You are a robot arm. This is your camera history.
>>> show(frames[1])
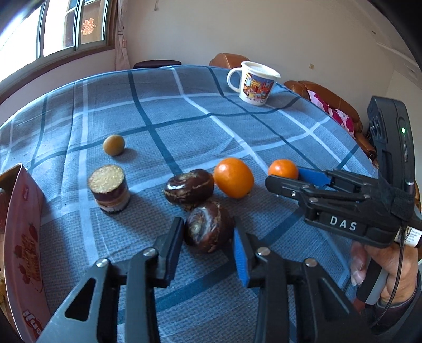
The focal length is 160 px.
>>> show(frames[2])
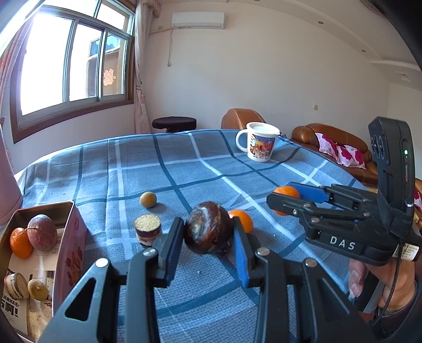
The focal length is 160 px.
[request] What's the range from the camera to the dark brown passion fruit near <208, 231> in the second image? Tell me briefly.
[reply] Somewhere near 9.9 centimeters.
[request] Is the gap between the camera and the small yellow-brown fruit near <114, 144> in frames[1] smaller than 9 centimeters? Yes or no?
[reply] no
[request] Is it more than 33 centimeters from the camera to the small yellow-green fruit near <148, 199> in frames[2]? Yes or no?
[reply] no
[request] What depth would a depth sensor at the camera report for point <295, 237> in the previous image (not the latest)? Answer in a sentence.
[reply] Point <295, 237> in the previous image (not the latest) sits about 13.7 centimeters away.
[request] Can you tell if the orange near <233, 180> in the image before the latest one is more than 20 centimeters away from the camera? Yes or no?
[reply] no
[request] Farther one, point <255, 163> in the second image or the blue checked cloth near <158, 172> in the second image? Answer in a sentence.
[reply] My answer is point <255, 163> in the second image.
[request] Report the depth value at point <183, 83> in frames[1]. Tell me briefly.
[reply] 32.1 centimeters, roughly.
